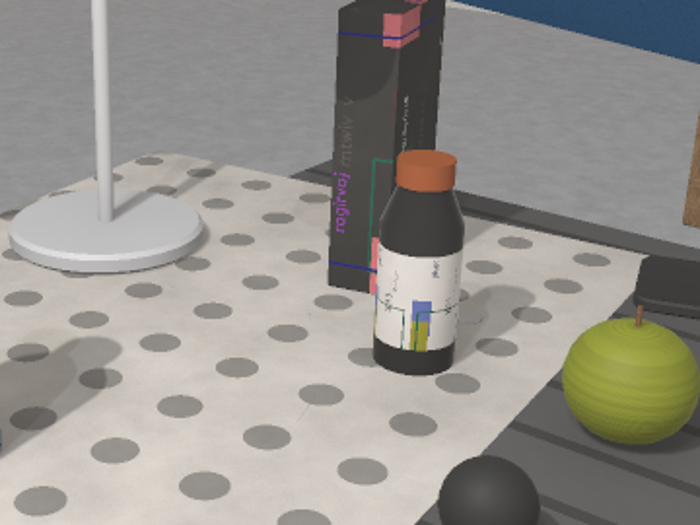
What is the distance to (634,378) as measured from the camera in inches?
22.67

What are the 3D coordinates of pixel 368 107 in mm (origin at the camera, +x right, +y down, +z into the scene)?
(10, -90, 713)

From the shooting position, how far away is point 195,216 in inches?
32.56

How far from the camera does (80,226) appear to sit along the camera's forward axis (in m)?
0.80

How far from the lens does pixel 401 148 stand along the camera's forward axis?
2.399 ft

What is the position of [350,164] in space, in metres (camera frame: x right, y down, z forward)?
(0.000, -0.058, 0.729)

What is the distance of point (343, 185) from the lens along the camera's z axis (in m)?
0.74

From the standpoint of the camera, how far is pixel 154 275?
0.77m

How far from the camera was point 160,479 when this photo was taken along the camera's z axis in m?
0.55

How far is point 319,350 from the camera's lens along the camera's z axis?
680 mm

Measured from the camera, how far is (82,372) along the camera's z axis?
641 millimetres
